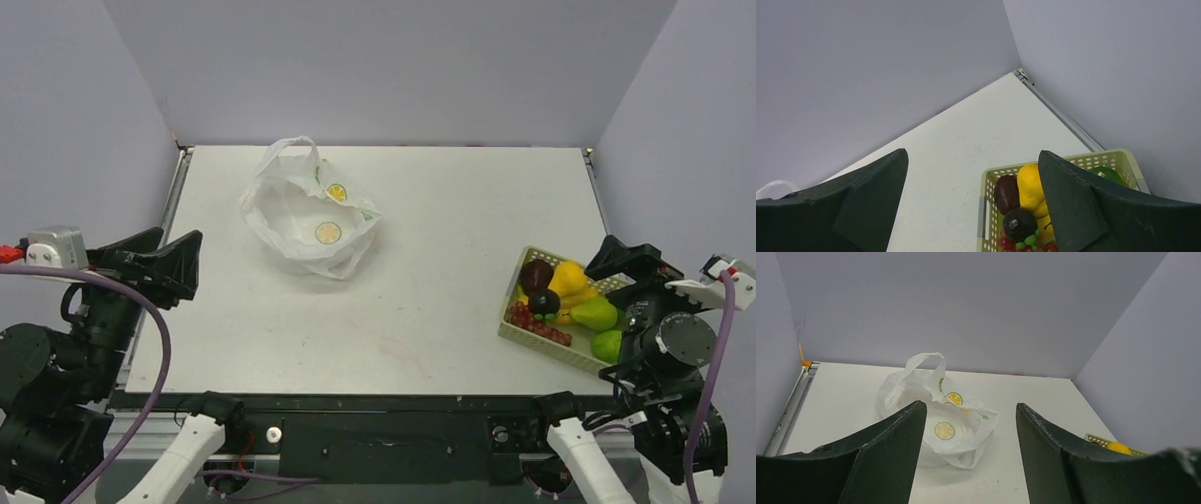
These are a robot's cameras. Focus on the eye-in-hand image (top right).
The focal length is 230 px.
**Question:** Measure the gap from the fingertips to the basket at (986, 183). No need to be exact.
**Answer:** 364 mm.

